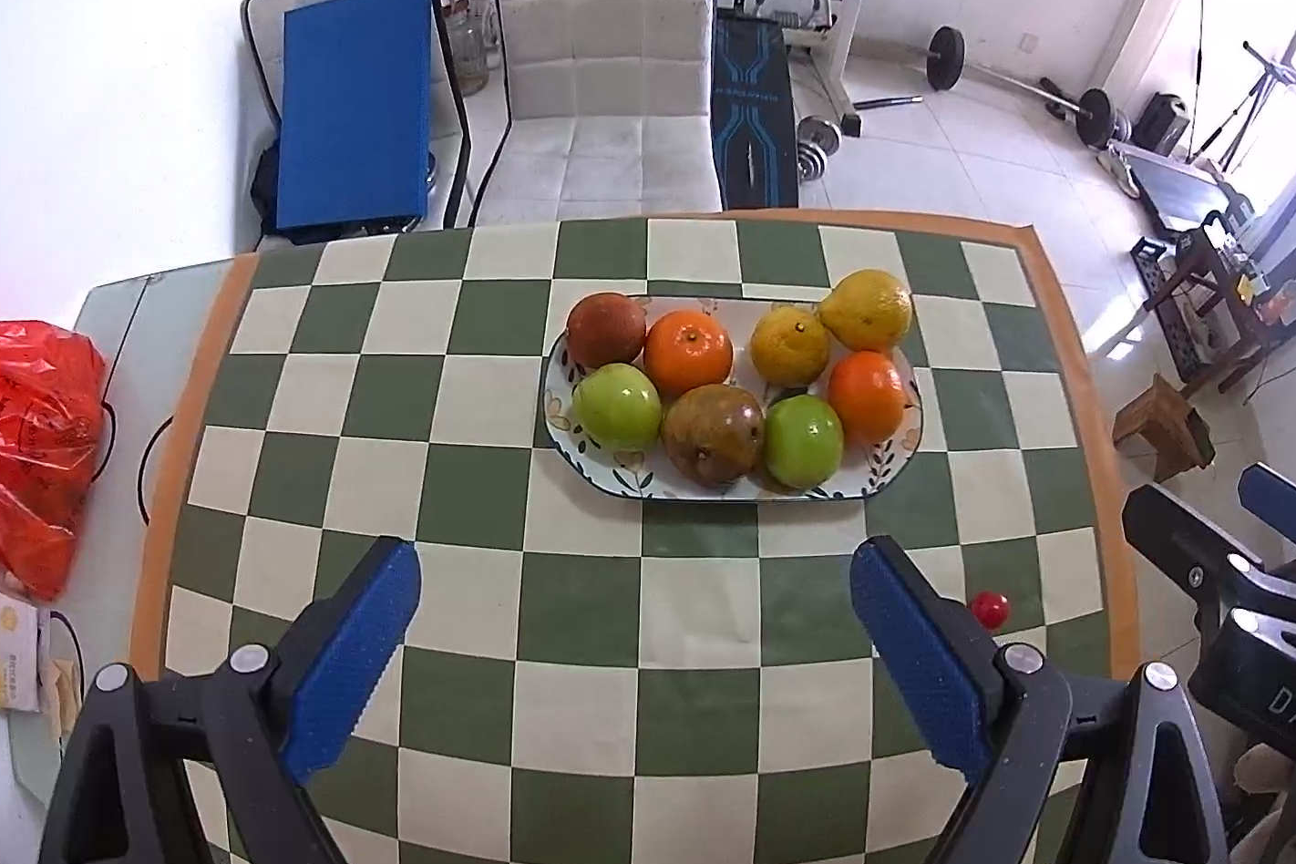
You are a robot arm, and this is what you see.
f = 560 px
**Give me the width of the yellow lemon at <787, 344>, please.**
0.06 m

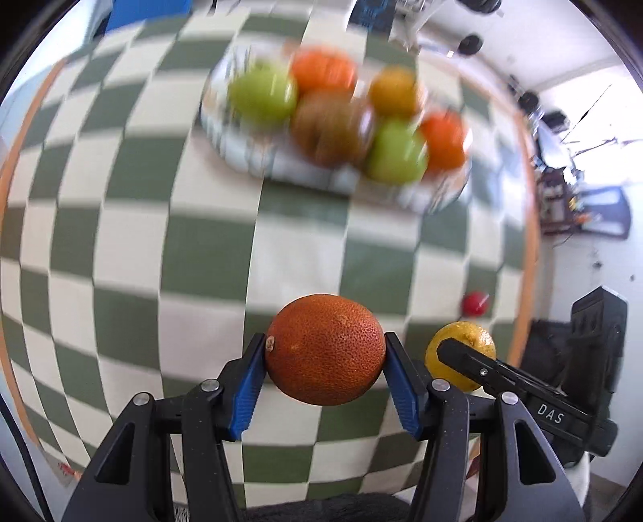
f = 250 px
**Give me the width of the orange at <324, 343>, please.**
0.05 m

